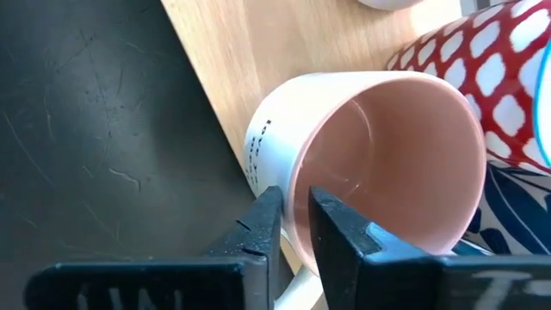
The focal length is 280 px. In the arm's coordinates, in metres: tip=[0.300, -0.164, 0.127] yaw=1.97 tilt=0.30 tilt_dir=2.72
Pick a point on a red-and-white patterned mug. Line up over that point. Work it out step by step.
Red-and-white patterned mug: at (491, 77)
Spot straight below the gripper: (253, 153)
Error right in the picture ≈ 0.080 m
Error up in the picture ≈ 0.050 m
Picture right, in the arm's axes = (cos(yaw), sin(yaw)) = (cos(1.97), sin(1.97)) = (-0.389, 0.921)
Picture up, in the arm's axes = (-sin(yaw), cos(yaw)) = (-0.921, -0.389)
Move = error right · picture right + error up · picture up = 0.080 · (-0.389, 0.921) + 0.050 · (-0.921, -0.389) = (-0.077, 0.054) m
New position = tip + move = (0.300, -0.164) + (-0.077, 0.054) = (0.223, -0.110) m
Length of the move = √((-0.077)² + 0.054²) = 0.094 m
Lined up to begin with (within 0.02 m)? 0.094 ≥ 0.02, so no
